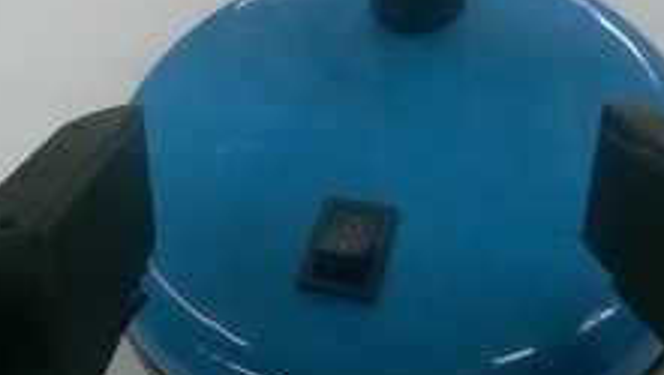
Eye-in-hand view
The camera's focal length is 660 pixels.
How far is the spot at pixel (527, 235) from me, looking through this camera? 12.5 cm.
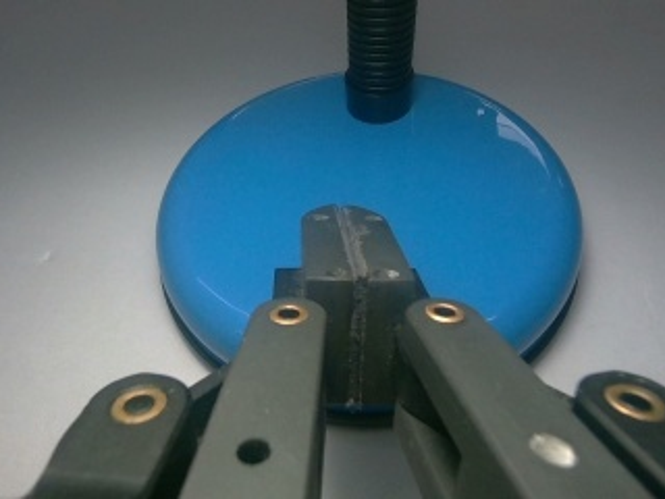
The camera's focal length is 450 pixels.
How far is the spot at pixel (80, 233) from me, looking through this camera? 17.0 cm.
